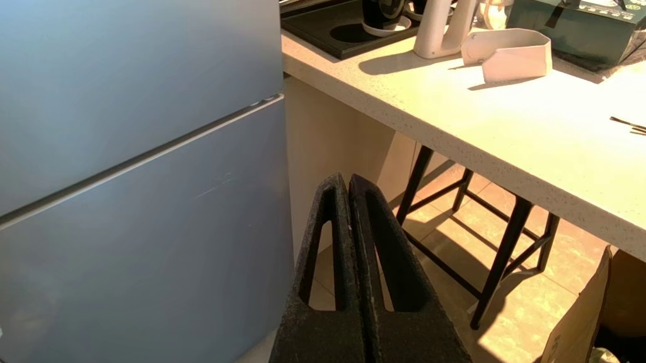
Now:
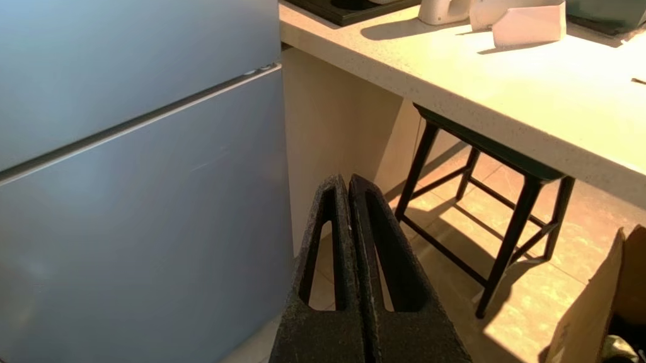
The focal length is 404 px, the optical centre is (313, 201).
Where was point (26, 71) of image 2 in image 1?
[50, 115]
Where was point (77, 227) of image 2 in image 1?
[93, 252]
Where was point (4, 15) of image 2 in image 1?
[33, 67]
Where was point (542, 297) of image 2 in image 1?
[535, 308]
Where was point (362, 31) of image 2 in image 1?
[360, 65]
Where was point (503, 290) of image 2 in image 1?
[497, 302]
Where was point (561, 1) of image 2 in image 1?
[546, 40]
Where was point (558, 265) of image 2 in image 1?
[551, 277]
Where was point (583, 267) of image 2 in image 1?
[575, 278]
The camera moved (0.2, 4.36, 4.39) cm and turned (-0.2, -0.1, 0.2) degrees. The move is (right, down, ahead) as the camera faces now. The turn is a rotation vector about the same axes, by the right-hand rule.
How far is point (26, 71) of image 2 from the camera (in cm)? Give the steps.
Same point in image 1: (50, 115)
Lens distortion: small
With the camera's turn undone = (50, 115) rotated by (0.2, 0.1, -0.2) degrees = (51, 115)
Shift in y = 115 − 71 = 44 px
Pixels from centre = 115 − 201 = -86 px
Depth = (focal length × move down − pixels from centre × move ahead) / shift = (404 × 4.36 − (-86) × 4.39) / 44 = (1761.44 − (-377.54)) / 44 = 2138.98 / 44 = 48.6 cm
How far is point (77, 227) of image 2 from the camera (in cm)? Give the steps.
Same point in image 1: (93, 252)
Lens distortion: small
With the camera's turn undone = (93, 252) rotated by (0.2, 0.1, -0.2) degrees = (94, 251)
Shift in y = 251 − 227 = 24 px
Pixels from centre = 251 − 201 = 50 px
Depth = (focal length × move down − pixels from centre × move ahead) / shift = (404 × 4.36 − 50 × 4.39) / 24 = (1761.44 − 219.5) / 24 = 1541.94 / 24 = 64.2 cm
